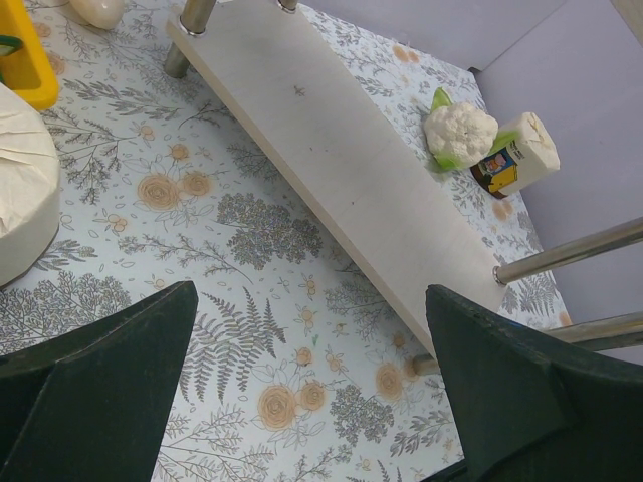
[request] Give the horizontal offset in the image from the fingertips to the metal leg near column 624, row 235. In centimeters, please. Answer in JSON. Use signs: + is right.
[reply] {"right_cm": 32.8}
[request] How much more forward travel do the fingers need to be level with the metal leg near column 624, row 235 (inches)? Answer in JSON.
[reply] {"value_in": 7.5}
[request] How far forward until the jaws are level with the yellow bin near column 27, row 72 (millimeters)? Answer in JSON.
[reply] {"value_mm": 222}
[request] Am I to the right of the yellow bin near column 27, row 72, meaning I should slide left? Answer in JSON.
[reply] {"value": true}
